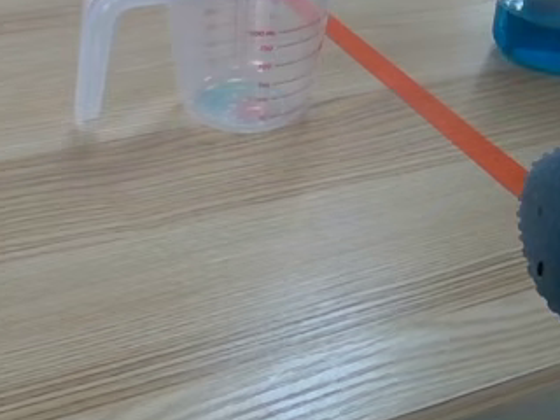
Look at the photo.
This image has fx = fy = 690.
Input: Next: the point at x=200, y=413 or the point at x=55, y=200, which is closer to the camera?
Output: The point at x=200, y=413.
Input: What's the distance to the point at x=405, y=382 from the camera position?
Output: 256 millimeters.
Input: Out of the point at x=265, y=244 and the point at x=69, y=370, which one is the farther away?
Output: The point at x=265, y=244.
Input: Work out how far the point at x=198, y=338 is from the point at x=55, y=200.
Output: 109 millimeters.
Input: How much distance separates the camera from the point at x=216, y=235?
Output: 308 millimeters.
